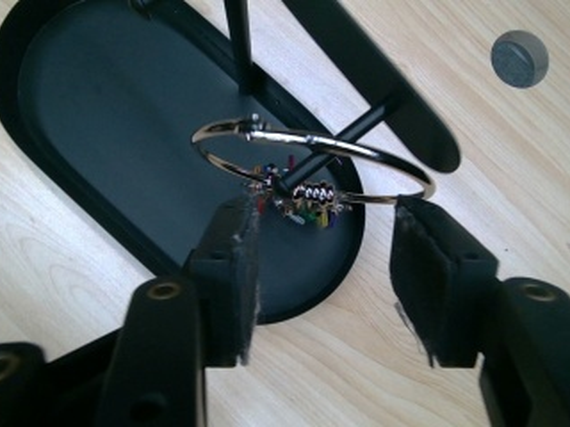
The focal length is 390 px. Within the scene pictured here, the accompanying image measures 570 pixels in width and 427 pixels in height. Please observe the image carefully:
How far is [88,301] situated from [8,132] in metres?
0.140

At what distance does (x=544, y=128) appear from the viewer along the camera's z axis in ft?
1.020

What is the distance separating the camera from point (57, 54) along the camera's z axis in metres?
0.296

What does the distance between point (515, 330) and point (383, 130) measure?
0.262 meters

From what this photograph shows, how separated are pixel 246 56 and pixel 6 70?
0.619ft

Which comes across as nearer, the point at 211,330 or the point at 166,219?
the point at 211,330

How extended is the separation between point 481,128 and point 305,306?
0.659 feet

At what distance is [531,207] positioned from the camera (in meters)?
0.306

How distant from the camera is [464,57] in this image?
12.32 inches

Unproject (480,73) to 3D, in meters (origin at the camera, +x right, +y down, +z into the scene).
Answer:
(0.160, -0.115, 0.312)

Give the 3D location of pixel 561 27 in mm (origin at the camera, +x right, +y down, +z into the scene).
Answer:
(232, -156, 317)

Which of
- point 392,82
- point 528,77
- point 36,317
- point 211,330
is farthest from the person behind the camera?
point 528,77

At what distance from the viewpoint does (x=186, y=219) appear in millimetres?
293

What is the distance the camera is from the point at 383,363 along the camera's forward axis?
0.292m

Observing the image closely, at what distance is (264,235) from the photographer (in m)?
0.295

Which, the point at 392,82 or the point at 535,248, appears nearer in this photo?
the point at 392,82

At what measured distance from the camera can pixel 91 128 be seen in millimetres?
295
